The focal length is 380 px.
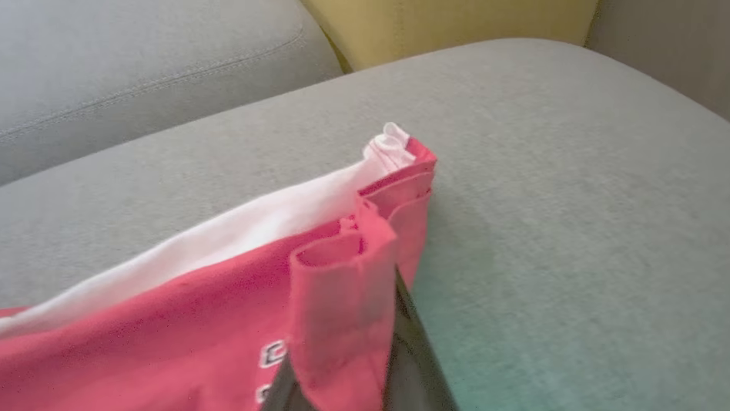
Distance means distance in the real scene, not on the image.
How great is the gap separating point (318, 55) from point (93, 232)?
33.4 cm

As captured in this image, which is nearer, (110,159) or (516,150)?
(516,150)

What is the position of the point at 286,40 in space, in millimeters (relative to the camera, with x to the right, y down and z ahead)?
(-90, -190, 450)

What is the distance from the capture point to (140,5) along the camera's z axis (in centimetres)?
51.2

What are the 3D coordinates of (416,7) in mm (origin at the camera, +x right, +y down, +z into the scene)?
(54, -205, 408)

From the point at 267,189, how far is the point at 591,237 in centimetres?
16.1

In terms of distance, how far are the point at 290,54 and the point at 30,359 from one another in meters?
0.398

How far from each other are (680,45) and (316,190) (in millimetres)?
525

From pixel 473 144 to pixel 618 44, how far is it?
446 millimetres

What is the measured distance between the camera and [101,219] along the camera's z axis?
0.212m

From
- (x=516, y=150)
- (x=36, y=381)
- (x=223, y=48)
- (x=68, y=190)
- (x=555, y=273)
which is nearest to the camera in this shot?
(x=36, y=381)

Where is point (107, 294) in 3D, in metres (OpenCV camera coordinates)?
(-0.096, 0.033, 0.136)

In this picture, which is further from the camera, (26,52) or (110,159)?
(26,52)

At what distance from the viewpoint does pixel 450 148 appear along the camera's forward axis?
220 millimetres

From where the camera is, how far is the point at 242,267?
0.135 metres

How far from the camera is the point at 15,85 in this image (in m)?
0.422

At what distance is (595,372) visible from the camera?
0.129 metres

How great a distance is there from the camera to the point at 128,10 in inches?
19.88

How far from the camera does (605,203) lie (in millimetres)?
180

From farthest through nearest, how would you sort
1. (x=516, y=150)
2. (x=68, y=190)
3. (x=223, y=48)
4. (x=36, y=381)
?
1. (x=223, y=48)
2. (x=68, y=190)
3. (x=516, y=150)
4. (x=36, y=381)

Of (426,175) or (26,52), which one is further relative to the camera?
(26,52)

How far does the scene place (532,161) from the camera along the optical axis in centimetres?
20.5

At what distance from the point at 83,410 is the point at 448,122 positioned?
22.2 centimetres
